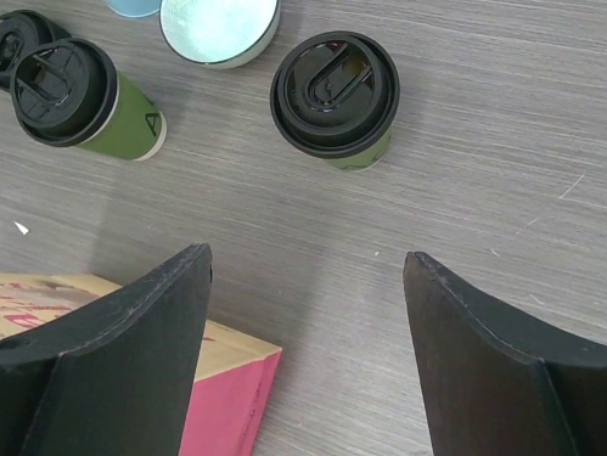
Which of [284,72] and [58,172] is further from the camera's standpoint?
[58,172]

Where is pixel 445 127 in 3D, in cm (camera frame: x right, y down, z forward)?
(12.3, -8.8, 40.6)

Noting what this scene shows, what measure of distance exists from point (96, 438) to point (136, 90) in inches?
15.24

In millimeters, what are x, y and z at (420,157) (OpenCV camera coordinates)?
(101, -61, 408)

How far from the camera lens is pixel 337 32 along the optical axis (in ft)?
1.03

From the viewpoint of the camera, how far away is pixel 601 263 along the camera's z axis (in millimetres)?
365

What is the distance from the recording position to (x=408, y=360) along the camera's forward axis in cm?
39.3

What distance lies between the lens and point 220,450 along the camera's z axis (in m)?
0.34

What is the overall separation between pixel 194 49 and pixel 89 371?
413 mm

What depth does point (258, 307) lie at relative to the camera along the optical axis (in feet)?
1.41

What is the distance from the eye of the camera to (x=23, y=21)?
0.48m

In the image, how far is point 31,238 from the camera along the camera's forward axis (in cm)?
49.7

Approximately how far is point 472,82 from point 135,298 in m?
0.38

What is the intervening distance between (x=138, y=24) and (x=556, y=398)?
1.767 feet

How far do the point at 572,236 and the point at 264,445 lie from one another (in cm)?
30.7

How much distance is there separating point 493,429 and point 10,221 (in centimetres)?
54.8

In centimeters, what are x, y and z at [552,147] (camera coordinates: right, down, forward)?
(20.5, -6.6, 38.2)

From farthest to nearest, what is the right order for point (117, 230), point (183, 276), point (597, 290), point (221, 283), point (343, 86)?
point (117, 230) > point (221, 283) > point (597, 290) > point (343, 86) > point (183, 276)

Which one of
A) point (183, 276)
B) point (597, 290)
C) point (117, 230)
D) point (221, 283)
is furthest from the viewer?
point (117, 230)

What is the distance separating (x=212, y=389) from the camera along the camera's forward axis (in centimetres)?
29.0

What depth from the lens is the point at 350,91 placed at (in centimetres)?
30.2

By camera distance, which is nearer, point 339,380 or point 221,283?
point 339,380

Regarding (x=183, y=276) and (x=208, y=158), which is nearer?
(x=183, y=276)
